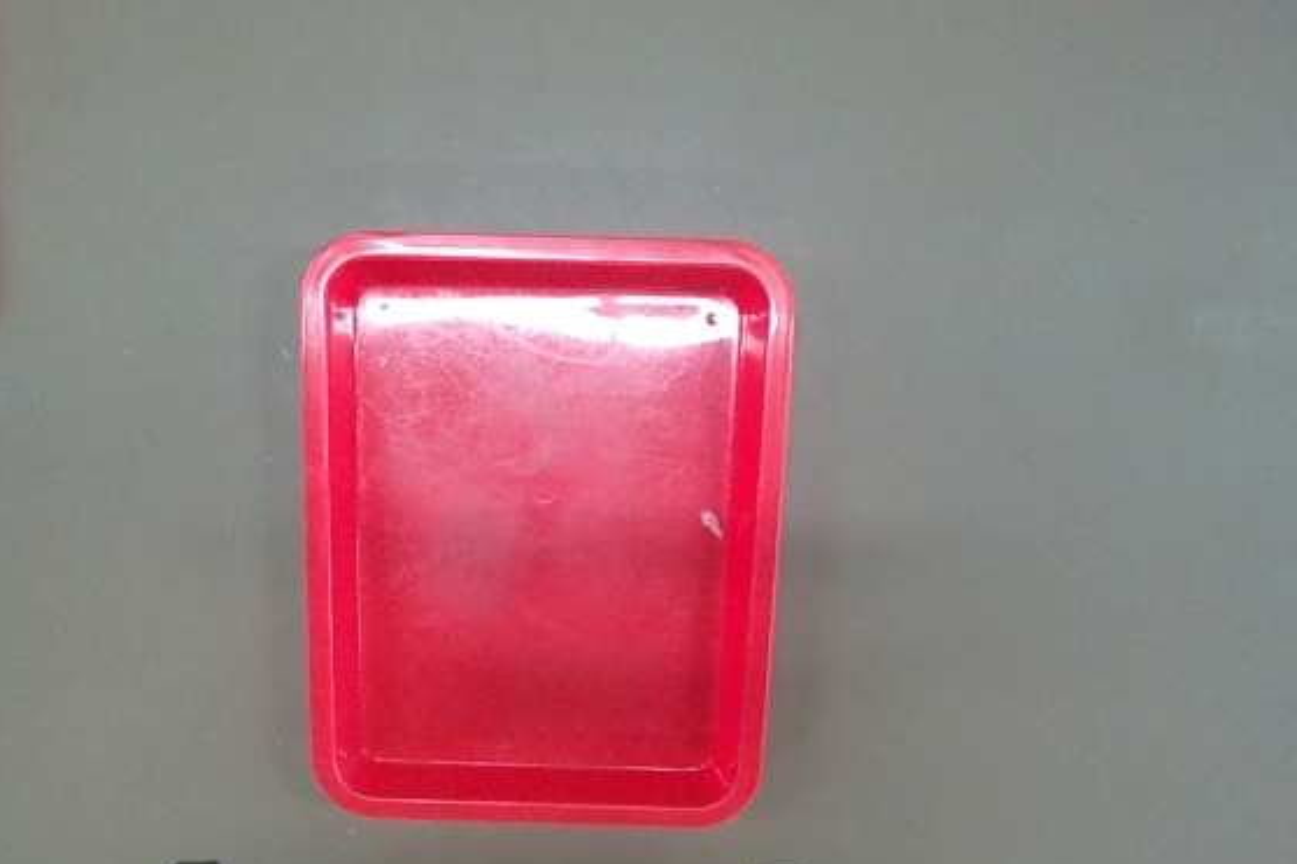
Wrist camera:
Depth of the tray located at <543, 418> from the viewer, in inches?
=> Approximately 20.4 inches.
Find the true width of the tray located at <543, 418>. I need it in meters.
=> Approximately 0.263 meters.
